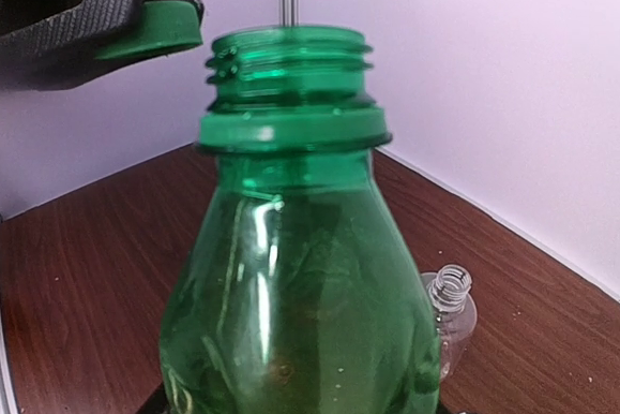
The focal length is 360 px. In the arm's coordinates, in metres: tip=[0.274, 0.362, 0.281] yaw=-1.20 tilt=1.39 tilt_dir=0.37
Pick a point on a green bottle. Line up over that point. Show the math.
Green bottle: at (297, 278)
Spot straight below the gripper: (291, 374)
Error right in the picture ~ 0.001 m
Error up in the picture ~ -0.009 m (as if seen from straight overhead; perspective puts the point's pixel above the landing spot)
Picture right, in the arm's axes = (cos(yaw), sin(yaw)) = (cos(-1.20), sin(-1.20)) = (0.362, -0.932)
Picture up, in the arm's axes = (-sin(yaw), cos(yaw)) = (0.932, 0.362)
Move = error right * picture right + error up * picture up = 0.001 * (0.362, -0.932) + (-0.009) * (0.932, 0.362) = (-0.008, -0.004) m
Goal = tip + move = (0.274, 0.362) + (-0.008, -0.004) = (0.266, 0.358) m
Distance to move = sqrt((-0.008)**2 + (-0.004)**2) = 0.009 m
Lined up to begin with (within 0.02 m)? 0.009 < 0.02, so yes
